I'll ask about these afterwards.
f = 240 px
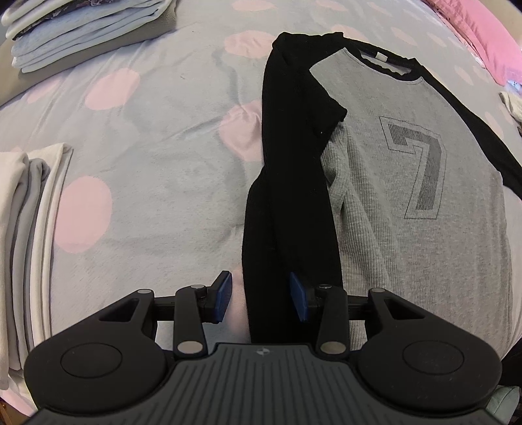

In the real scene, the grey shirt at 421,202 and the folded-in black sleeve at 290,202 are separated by 14.1 cm, point to point.
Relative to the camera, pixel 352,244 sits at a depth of 18.0 cm.
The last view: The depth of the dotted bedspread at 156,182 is 18.6 cm.
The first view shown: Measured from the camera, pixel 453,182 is 22.0 cm away.
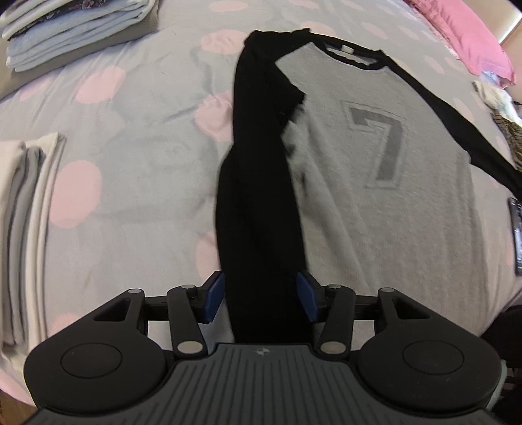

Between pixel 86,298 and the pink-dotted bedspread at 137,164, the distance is 13.2 cm.
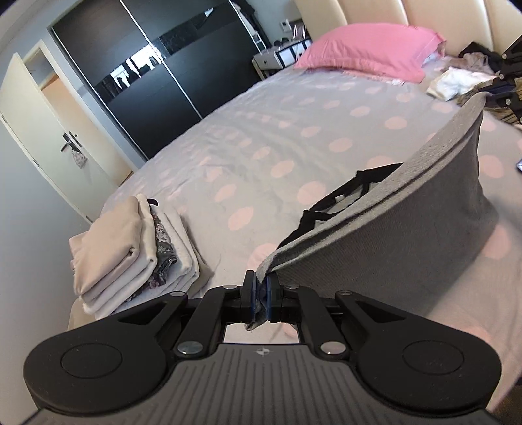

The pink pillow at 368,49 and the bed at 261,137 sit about 63.4 cm from each other.
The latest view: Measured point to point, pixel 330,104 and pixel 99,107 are 212.8 cm apart.
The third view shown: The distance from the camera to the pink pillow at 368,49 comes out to 77.7 cm.
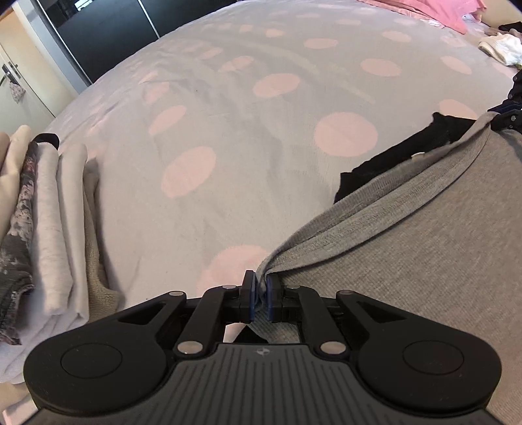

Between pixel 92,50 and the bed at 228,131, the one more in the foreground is the bed at 228,131.
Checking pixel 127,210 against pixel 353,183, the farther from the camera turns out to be pixel 127,210.
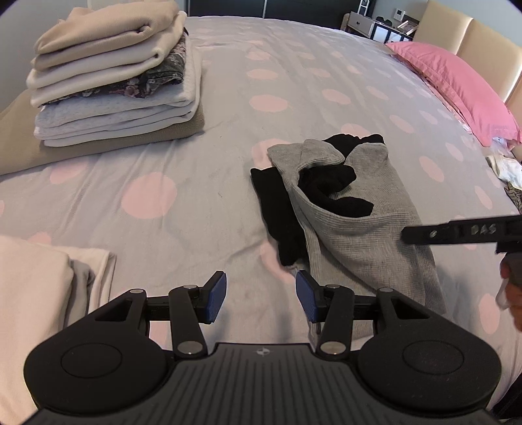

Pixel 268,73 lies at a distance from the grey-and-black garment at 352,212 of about 44.7 cm.
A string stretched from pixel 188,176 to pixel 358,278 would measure 23.0 cm.
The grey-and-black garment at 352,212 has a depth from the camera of 23.0 cm.
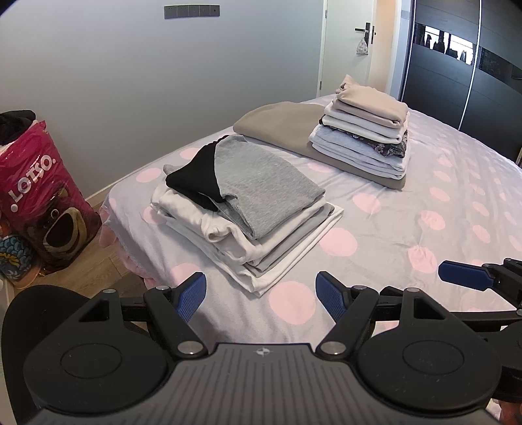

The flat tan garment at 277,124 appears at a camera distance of 68.0 cm.
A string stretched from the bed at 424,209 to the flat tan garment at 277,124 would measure 47.3 cm.
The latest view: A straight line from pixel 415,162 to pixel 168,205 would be 76.2 cm long.
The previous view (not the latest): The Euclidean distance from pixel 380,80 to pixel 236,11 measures 180.5 cm.
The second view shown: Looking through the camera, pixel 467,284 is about 22.4 cm away.
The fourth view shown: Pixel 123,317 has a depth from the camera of 7.0 cm.
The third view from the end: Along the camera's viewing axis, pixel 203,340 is 6.3 cm out.
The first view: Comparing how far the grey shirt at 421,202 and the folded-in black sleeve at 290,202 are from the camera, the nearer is the folded-in black sleeve.
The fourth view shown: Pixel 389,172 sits 15.7 cm from the camera.
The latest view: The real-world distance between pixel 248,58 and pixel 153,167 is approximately 140.1 cm.
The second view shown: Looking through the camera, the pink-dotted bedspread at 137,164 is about 20.4 cm away.
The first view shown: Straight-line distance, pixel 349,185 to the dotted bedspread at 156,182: 15.6 cm.
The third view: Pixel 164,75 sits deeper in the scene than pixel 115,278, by 154.4 cm.
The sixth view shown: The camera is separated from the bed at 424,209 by 51.3 cm.
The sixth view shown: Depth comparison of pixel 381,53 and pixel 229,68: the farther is pixel 381,53.
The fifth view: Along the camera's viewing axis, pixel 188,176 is 29.3 cm out.
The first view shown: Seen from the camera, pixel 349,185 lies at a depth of 18.6 cm.
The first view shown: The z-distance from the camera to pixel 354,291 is 17.2 cm.
